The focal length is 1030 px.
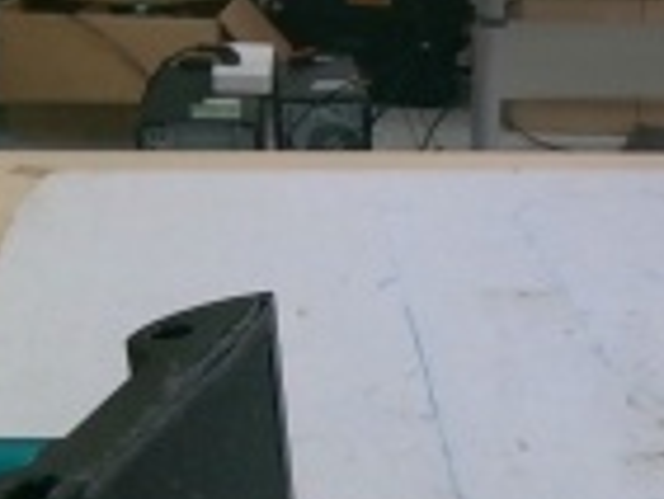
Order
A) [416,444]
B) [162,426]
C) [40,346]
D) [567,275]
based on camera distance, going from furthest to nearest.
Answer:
[567,275] > [40,346] > [416,444] > [162,426]

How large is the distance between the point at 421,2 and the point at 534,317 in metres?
2.435

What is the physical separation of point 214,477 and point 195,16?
8.655 feet

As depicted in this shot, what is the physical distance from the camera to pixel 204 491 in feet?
0.279

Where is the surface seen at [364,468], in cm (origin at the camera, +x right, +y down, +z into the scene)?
(0.9, 5.5, 25.7)

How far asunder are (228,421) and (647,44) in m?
2.127

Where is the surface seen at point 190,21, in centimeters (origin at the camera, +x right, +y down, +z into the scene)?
(-30.2, -51.7, 249.2)

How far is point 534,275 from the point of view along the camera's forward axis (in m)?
0.359

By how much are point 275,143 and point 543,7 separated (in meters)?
1.155

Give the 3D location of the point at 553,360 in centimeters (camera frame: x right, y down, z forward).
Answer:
(6.7, 3.3, 30.4)

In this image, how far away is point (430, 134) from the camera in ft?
8.535

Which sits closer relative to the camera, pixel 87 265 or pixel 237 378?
pixel 237 378

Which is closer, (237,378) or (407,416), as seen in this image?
(237,378)

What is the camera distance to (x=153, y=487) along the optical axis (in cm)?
7.8

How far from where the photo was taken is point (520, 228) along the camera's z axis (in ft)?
1.310

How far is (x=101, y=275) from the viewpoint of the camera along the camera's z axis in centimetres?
36.9

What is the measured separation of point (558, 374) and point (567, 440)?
3.6 cm

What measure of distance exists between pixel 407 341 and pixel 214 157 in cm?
19.6

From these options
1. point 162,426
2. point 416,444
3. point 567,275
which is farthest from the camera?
point 567,275

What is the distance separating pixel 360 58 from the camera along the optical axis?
2753 mm

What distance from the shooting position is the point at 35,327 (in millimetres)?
337

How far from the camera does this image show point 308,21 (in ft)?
9.019
